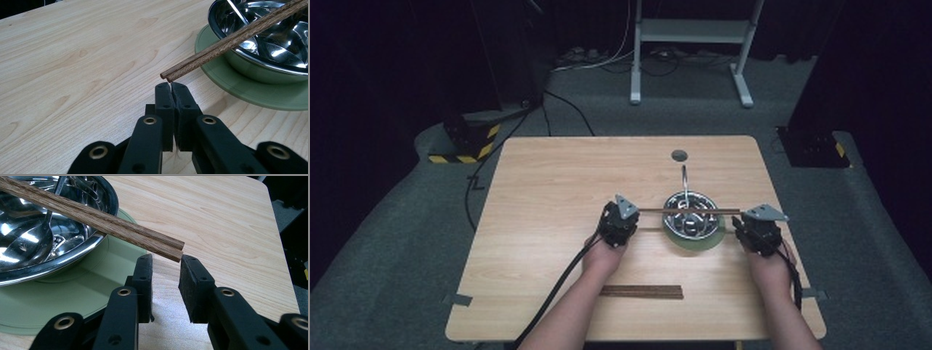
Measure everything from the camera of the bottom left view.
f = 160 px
> What's the depth of point 117,253 in this frame? Roughly is fine.
157 mm.
> Guess how far the bowl seen at 90,242 is from the lens. Roughly is fine.
102 mm.
> Is point 150,341 further back in the scene than point 11,274?
Yes.
> Distance of point 117,253 relative to the bowl seen at 90,242? Roughly is fine.
56 mm.
> How far away from the viewer does point 70,303 sit? Roughly is fine.
123 mm.
> how far point 70,303 from point 11,274
Roughly is fine.
51 mm.
